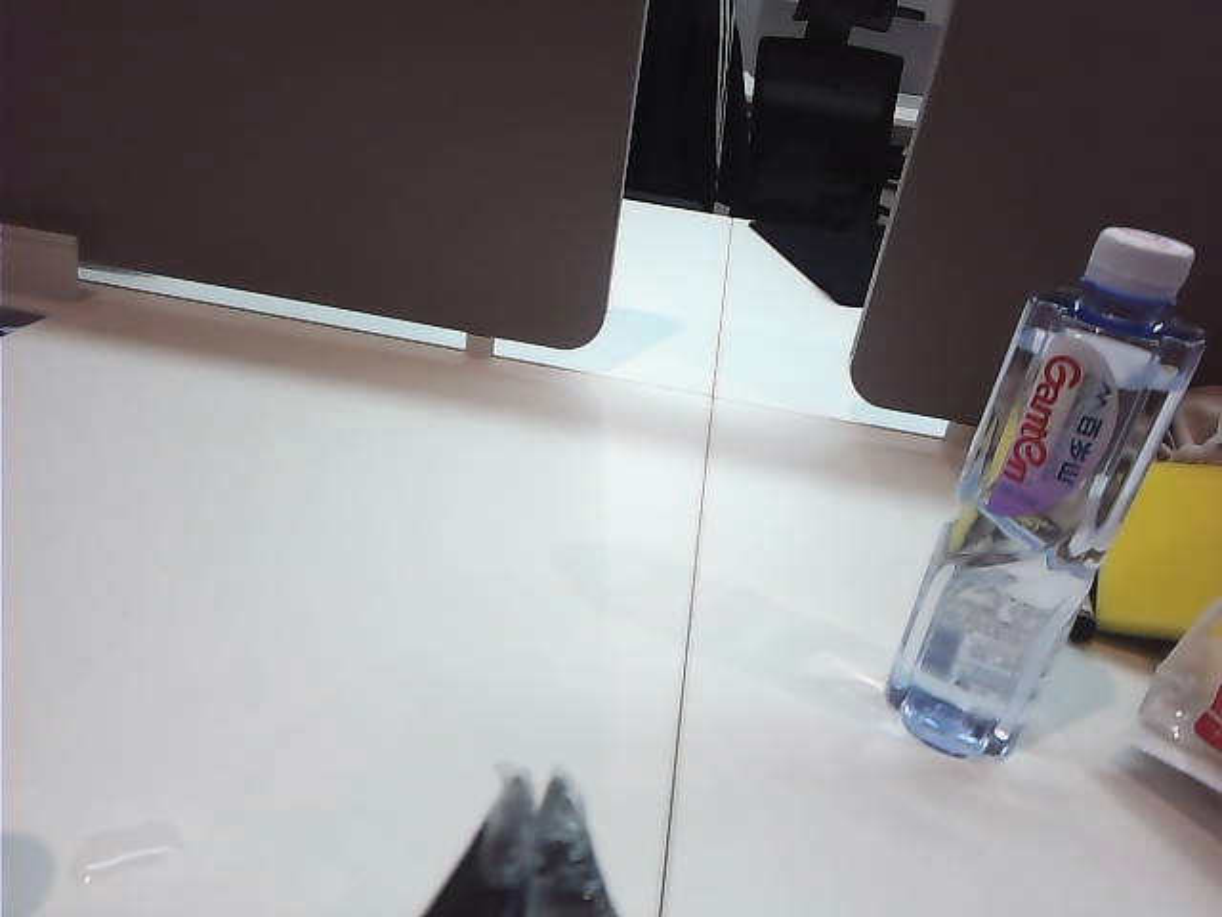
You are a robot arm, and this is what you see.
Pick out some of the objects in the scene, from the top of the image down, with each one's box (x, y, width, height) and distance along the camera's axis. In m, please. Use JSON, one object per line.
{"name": "dark brown desk divider", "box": [0, 0, 643, 348], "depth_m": 0.641}
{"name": "dark brown desk divider", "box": [852, 0, 370, 424], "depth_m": 0.568}
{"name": "black office chair", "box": [739, 38, 164, 191], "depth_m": 2.964}
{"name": "clear plastic water bottle", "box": [888, 227, 317, 530], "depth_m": 0.315}
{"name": "yellow box", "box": [1096, 462, 126, 176], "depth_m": 0.485}

